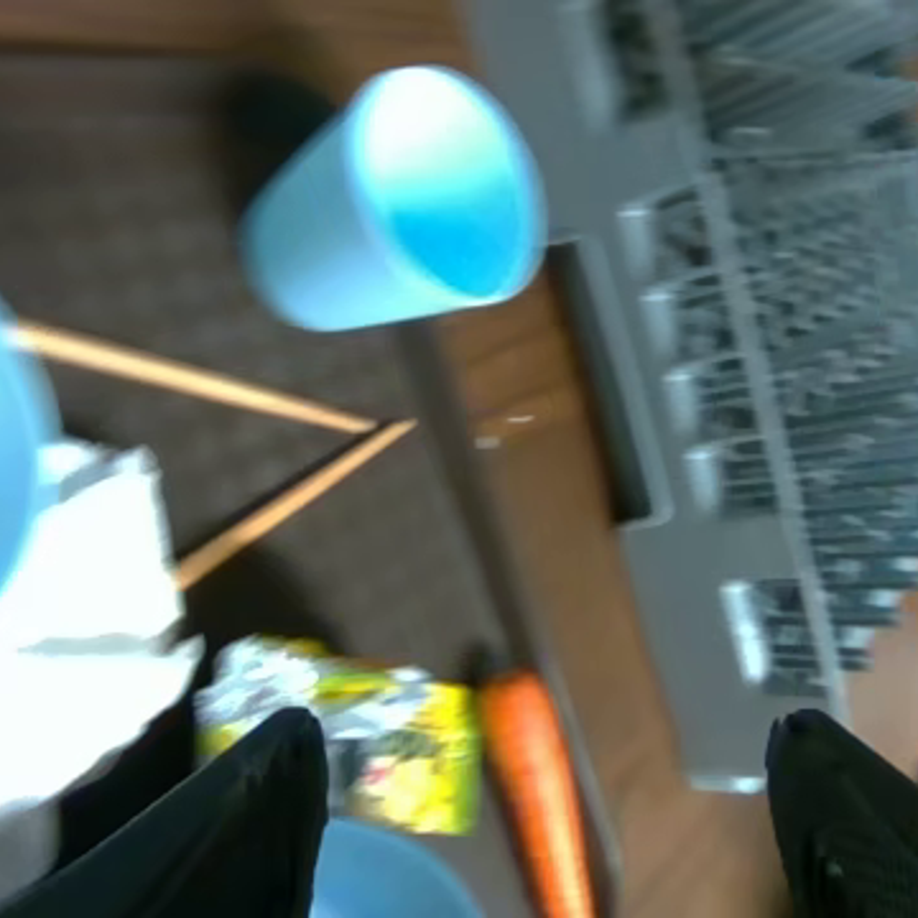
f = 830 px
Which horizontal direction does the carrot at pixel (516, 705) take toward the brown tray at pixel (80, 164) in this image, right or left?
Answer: left
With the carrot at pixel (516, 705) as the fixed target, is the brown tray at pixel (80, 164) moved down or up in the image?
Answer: down
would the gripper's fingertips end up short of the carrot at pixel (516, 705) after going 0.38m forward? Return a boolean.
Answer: false
